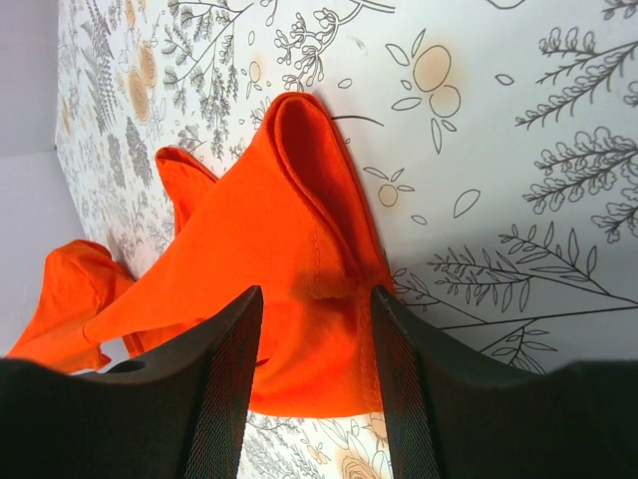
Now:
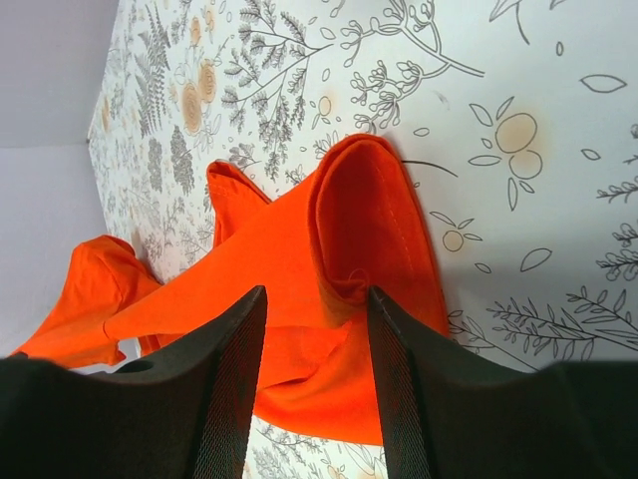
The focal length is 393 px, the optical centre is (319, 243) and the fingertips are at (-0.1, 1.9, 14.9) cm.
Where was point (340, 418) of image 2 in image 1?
[307, 394]
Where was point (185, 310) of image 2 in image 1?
[155, 305]
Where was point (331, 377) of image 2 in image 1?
[290, 353]
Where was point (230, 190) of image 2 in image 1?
[181, 175]
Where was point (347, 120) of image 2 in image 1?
[276, 83]
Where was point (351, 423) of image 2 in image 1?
[317, 399]
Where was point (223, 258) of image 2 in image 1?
[184, 247]
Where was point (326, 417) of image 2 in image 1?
[295, 395]
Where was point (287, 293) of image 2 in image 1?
[245, 273]
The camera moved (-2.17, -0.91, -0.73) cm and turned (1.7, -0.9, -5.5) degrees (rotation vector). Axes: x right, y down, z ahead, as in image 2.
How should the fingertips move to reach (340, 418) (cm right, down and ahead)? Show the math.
Same point in image 1: (307, 394)
Lens distortion: small
With the camera's turn undone = (307, 394) rotated by (-1.7, 0.9, 5.5) degrees = (298, 406)
Parallax in x = 298 − 340 = -42 px
Pixels from centre = 298 − 319 = -21 px
Depth = (focal length × move right − pixels from centre × move ahead) / parallax = (393 × (-2.17) − (-21) × (-0.73)) / (-42) = (-852.81 − 15.33) / (-42) = -868.14 / (-42) = 20.7 cm
Right of the camera = (x − centre x) × depth / focal length = (340 − 319) × 20.7 / 393 = 1.1 cm
Down from the camera = (y − centre y) × depth / focal length = (418 − 243) × 20.7 / 393 = 9.2 cm
Offset = (right, down, depth) − fingertips = (1.1, 9.2, 20.7) − (-0.1, 1.9, 14.9) = (1.2, 7.3, 5.8) cm
Would closing now pinch that exact spot? no
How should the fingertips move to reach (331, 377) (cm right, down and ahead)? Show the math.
Same point in image 1: (290, 353)
Lens distortion: small
With the camera's turn undone = (290, 353) rotated by (-1.7, 0.9, 5.5) degrees = (285, 362)
Parallax in x = 285 − 331 = -46 px
Pixels from centre = 285 − 319 = -34 px
Depth = (focal length × move right − pixels from centre × move ahead) / parallax = (393 × (-2.17) − (-34) × (-0.73)) / (-46) = (-852.81 − 24.82) / (-46) = -877.63 / (-46) = 19.1 cm
Right of the camera = (x − centre x) × depth / focal length = (331 − 319) × 19.1 / 393 = 0.6 cm
Down from the camera = (y − centre y) × depth / focal length = (377 − 243) × 19.1 / 393 = 6.5 cm
Offset = (right, down, depth) − fingertips = (0.6, 6.5, 19.1) − (-0.1, 1.9, 14.9) = (0.7, 4.6, 4.2) cm
Would closing now pinch that exact spot? no
